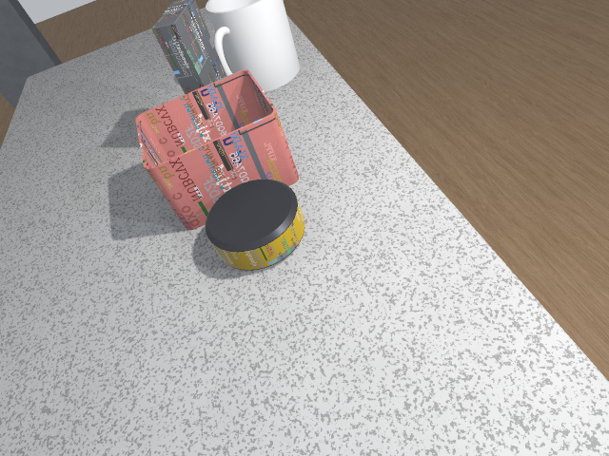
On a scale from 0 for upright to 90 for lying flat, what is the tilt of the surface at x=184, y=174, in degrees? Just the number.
0
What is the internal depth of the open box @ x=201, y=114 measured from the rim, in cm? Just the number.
8.0
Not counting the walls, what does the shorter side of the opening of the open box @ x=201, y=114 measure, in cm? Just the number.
10.2
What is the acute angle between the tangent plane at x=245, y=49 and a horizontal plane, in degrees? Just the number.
89
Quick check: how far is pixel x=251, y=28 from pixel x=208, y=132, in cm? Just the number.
14.2
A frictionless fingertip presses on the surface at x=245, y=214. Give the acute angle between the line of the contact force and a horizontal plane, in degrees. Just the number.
90
